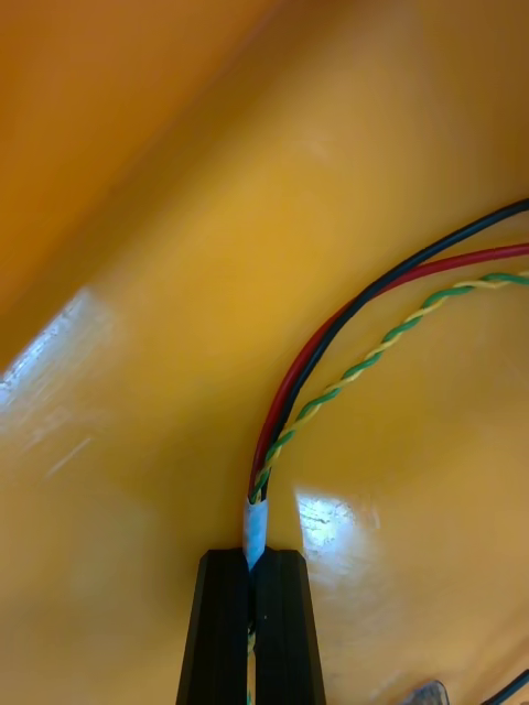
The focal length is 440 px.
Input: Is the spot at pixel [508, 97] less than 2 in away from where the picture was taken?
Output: no
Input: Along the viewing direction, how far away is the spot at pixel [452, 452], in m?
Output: 0.088 m
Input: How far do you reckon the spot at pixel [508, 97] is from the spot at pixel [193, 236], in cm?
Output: 5.4 cm
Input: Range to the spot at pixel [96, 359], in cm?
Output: 8.0 cm
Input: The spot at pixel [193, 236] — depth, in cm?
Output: 7.3 cm
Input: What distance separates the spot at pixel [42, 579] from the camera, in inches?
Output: 3.9 in
